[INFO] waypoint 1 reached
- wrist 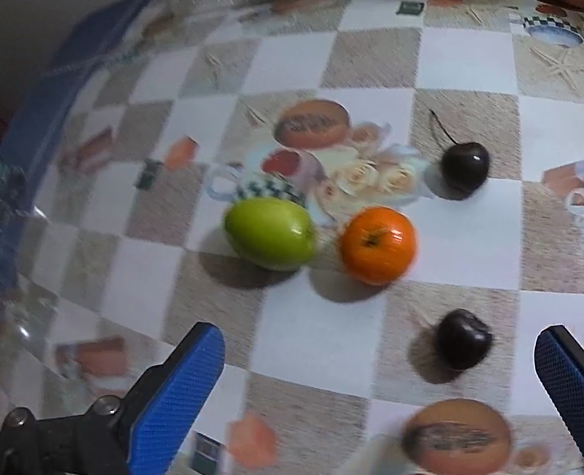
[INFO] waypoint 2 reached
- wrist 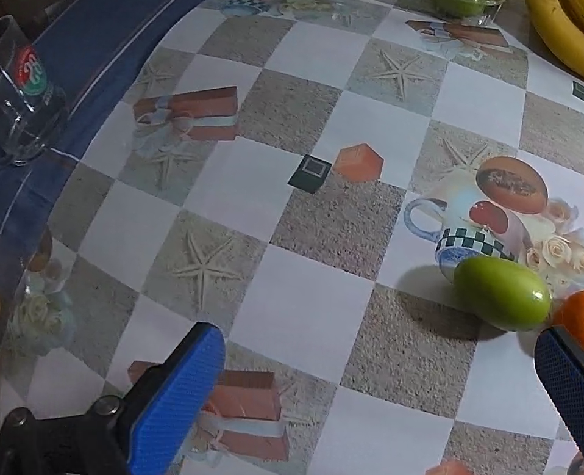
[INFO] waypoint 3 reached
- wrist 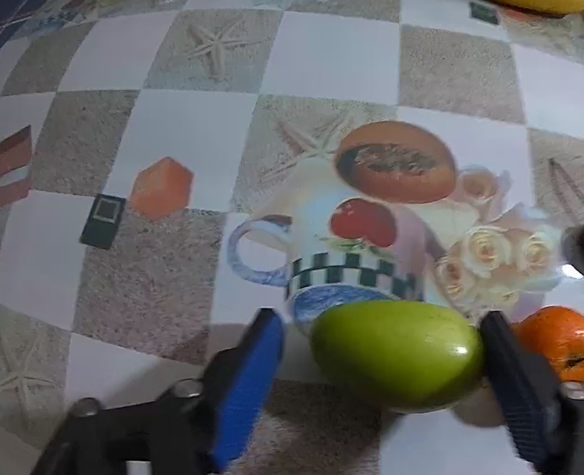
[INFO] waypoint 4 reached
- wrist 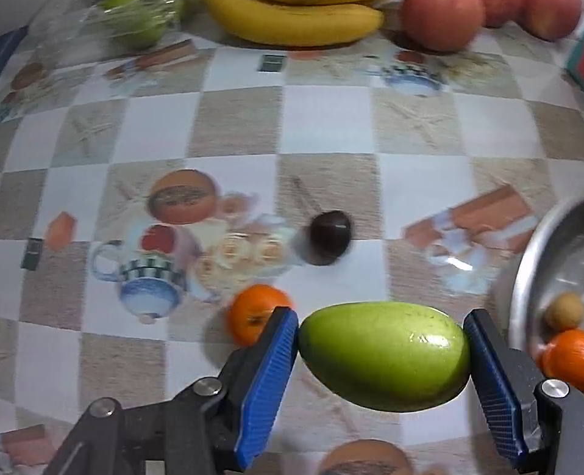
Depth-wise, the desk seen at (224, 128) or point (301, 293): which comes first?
point (301, 293)
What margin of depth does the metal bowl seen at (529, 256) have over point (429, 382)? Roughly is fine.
about 0.08m
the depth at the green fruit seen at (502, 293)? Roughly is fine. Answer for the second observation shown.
about 0.16m
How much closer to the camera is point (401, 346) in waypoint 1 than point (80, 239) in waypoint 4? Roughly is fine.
0.07m
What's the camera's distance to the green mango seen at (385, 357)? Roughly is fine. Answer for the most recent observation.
about 0.10m
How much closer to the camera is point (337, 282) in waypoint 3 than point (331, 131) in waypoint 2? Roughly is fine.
0.11m
